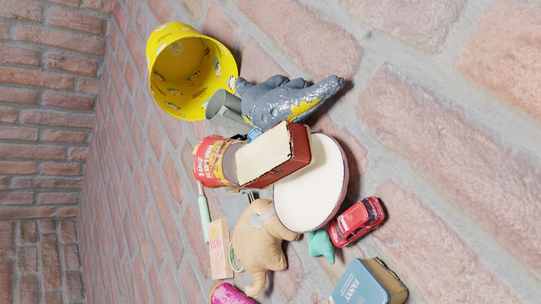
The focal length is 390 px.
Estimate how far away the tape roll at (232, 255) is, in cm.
98.9
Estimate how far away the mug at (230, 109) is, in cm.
92.2
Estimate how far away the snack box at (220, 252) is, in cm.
106.0
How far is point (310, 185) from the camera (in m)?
0.708
